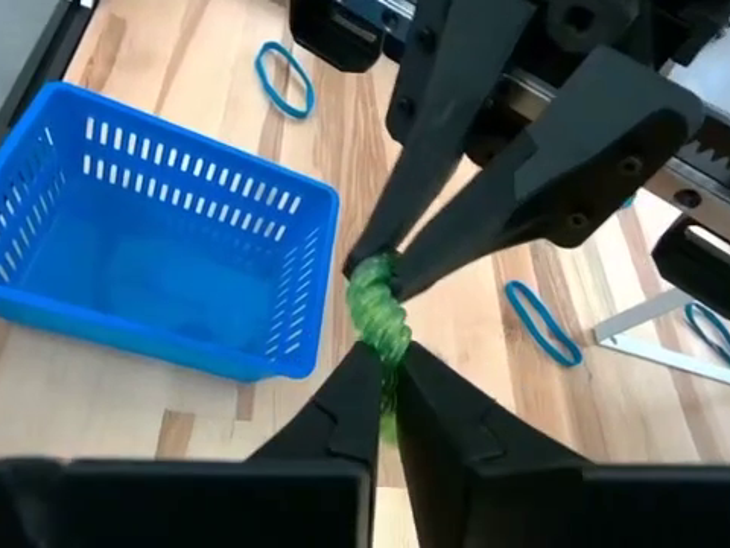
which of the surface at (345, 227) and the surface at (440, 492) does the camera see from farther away surface at (345, 227)
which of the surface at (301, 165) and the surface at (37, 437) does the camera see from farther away surface at (301, 165)
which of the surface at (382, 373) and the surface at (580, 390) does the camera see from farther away surface at (580, 390)
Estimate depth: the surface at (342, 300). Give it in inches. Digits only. 12.4
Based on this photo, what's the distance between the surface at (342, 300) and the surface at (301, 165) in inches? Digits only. 4.2
